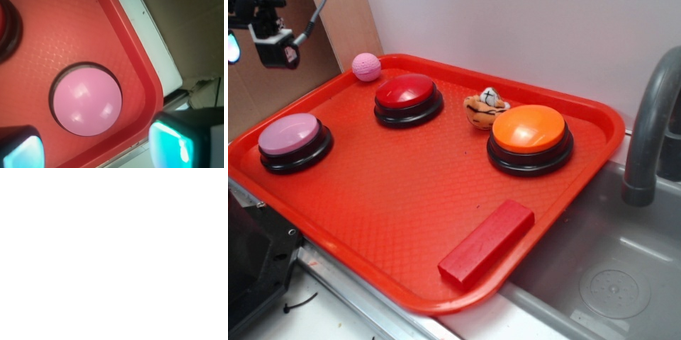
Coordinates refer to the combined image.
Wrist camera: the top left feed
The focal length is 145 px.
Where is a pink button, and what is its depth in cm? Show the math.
Position in the image: (87, 99)
Endpoints: (85, 62), (85, 136)
Apparent size = 136 − 62 = 74 px
Real size ≈ 7.8 cm
Depth = focal length × real size ÷ apparent size = 145 × 7.8 ÷ 74 = 15.3 cm
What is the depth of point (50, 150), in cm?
17.8
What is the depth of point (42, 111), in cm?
17.4
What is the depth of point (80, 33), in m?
0.178
